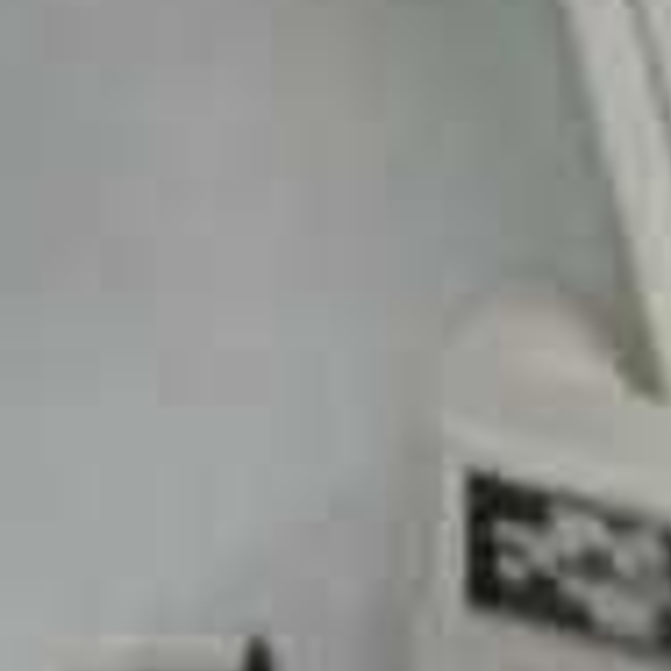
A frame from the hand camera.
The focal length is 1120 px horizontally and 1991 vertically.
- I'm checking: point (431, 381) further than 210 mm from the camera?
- no
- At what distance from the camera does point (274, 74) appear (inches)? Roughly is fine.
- Around 6 in.
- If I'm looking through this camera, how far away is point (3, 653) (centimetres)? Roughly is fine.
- Roughly 16 cm.
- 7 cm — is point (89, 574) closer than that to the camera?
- no
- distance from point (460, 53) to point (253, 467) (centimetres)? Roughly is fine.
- Straight line: 4 cm.
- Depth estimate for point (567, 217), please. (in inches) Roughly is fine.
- About 6 in.
